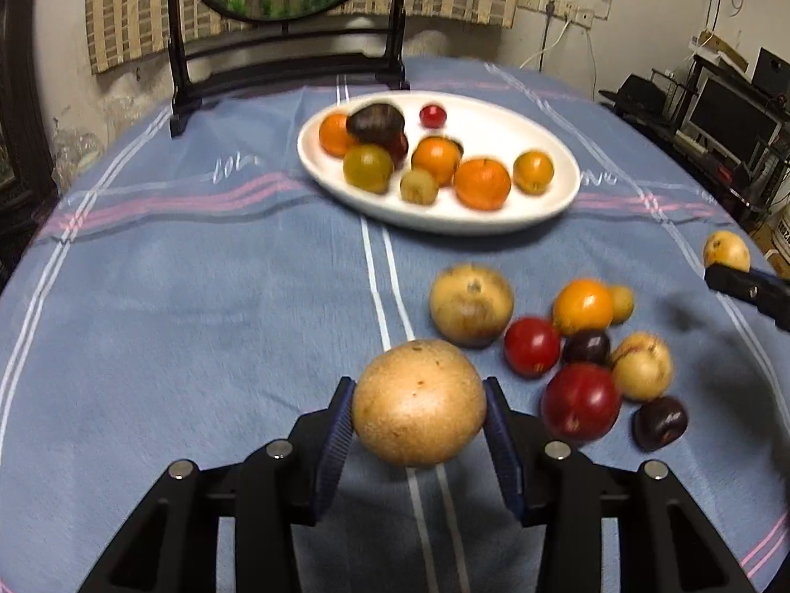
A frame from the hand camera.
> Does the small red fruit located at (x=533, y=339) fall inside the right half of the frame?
yes
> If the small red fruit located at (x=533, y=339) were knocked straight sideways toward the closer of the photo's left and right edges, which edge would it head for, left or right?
right
